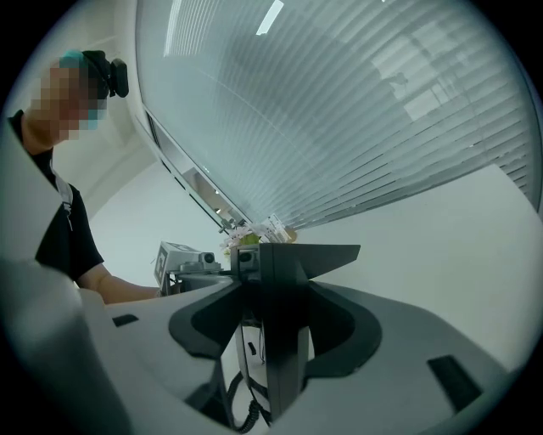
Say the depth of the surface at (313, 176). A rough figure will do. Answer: 36cm.
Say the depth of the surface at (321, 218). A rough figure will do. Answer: 46cm.
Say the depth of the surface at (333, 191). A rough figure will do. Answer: 36cm.
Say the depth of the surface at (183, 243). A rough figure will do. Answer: 138cm.
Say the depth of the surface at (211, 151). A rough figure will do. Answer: 54cm.
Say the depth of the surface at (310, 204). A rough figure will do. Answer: 44cm.
